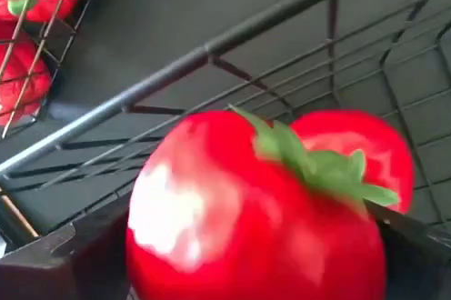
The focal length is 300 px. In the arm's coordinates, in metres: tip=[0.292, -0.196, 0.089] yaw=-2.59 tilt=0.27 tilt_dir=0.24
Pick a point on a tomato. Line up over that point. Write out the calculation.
Tomato: pixel (247, 240)
Spot straight below the gripper: (237, 199)
Error right in the image ≈ 0.010 m
Error up in the image ≈ 0.013 m (as if seen from straight overhead; perspective puts the point's pixel below the landing spot)
Image right, in the arm's axes = (cos(yaw), sin(yaw)) = (cos(-2.59), sin(-2.59)) = (-0.852, -0.524)
Image up, in the arm's axes = (-sin(yaw), cos(yaw)) = (0.524, -0.852)
Move = error right × image right + error up × image up = 0.010 × (-0.852, -0.524) + 0.013 × (0.524, -0.852) = (-0.002, -0.016) m
Goal = tip + move = (0.292, -0.196) + (-0.002, -0.016) = (0.290, -0.212) m
Length of the move = √((-0.002)² + (-0.016)²) = 0.016 m
Already lined up (within 0.02 m)? 0.016 < 0.02, so yes
